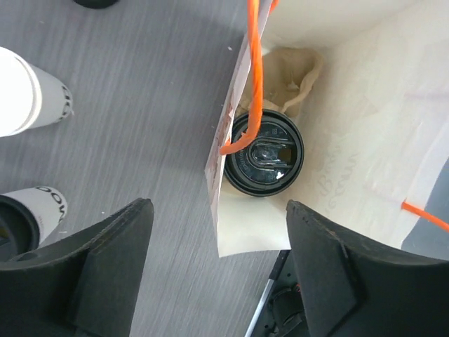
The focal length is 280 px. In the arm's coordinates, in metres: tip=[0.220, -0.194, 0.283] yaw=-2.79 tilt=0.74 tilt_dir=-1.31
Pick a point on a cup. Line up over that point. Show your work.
Cup: at (35, 100)
Going straight down, the gripper lands at: (205, 157)
Error right in the image ≈ -0.170 m
Error up in the image ≈ 0.070 m
Image right, in the arm's axes = (cos(yaw), sin(yaw)) = (cos(-2.79), sin(-2.79)) = (-0.939, -0.344)
Image up, in the arm's axes = (-sin(yaw), cos(yaw)) = (0.344, -0.939)
Move = error right × image right + error up × image up = -0.170 × (-0.939, -0.344) + 0.070 × (0.344, -0.939) = (0.184, -0.007) m
Target = tip + move = (0.220, -0.194) + (0.184, -0.007) = (0.404, -0.201) m
Distance to move = √(0.184² + (-0.007)²) = 0.184 m
Lined up to begin with (within 0.02 m)? 0.184 ≥ 0.02, so no
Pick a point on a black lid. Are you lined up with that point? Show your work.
Black lid: at (265, 168)
Going straight down, the gripper lands at: (205, 157)
Error right in the image ≈ 0.055 m
Error up in the image ≈ 0.003 m
Image right, in the arm's axes = (cos(yaw), sin(yaw)) = (cos(-2.79), sin(-2.79)) = (-0.939, -0.344)
Image up, in the arm's axes = (-sin(yaw), cos(yaw)) = (0.344, -0.939)
Move = error right × image right + error up × image up = 0.055 × (-0.939, -0.344) + 0.003 × (0.344, -0.939) = (-0.051, -0.022) m
Target = tip + move = (0.220, -0.194) + (-0.051, -0.022) = (0.169, -0.216) m
Distance to move = √((-0.051)² + (-0.022)²) = 0.056 m
Lined up (within 0.02 m)? 0.056 ≥ 0.02, so no
